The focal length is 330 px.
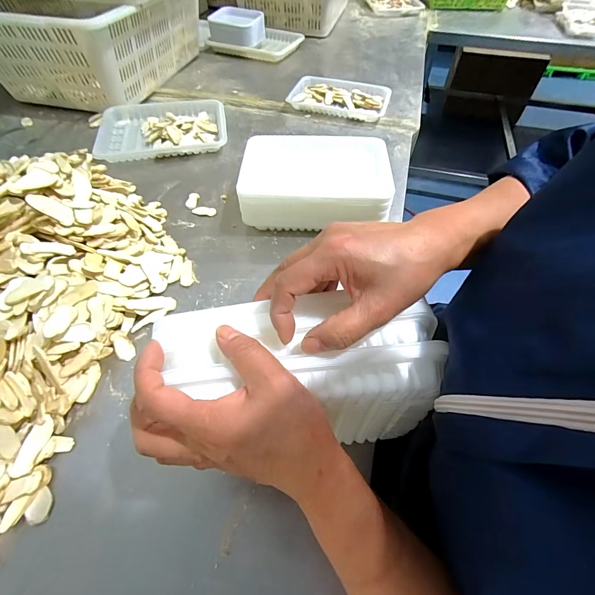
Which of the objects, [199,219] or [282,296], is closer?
[282,296]

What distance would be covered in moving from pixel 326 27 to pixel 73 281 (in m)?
1.284

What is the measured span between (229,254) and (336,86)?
63.1cm

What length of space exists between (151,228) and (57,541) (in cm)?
41.3

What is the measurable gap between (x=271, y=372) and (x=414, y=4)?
1.805 m

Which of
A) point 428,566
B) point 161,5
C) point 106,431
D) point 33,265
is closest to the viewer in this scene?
point 428,566

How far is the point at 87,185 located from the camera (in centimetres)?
50.5

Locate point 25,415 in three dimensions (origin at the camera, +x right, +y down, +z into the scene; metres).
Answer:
(-0.294, 0.127, 0.354)

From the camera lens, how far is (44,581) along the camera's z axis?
11.51 inches

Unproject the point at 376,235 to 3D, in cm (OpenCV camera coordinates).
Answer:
(5.6, -4.4, 23.2)

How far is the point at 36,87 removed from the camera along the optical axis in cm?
78.7

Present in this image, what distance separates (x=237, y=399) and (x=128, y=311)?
299 mm

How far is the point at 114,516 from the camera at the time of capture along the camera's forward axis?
1.062 ft

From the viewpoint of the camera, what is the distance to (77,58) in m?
0.694

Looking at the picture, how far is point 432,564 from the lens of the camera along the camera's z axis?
0.206 metres

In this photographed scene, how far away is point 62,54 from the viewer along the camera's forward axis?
2.283 ft

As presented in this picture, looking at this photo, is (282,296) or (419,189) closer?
(282,296)

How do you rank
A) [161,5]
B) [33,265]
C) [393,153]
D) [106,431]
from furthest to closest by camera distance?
[161,5], [393,153], [33,265], [106,431]

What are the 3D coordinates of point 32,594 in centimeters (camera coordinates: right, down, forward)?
(-23.2, 26.0, 28.7)

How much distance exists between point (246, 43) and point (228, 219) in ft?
2.721

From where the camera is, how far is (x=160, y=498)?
33.1 centimetres

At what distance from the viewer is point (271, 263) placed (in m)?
0.515

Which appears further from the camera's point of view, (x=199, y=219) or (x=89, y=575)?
(x=199, y=219)
